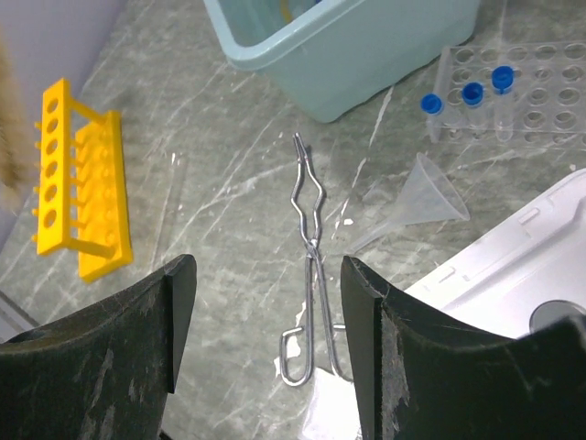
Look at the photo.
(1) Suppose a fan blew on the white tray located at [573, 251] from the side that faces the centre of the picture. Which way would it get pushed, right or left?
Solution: right
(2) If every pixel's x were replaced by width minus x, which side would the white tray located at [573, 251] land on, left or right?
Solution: left
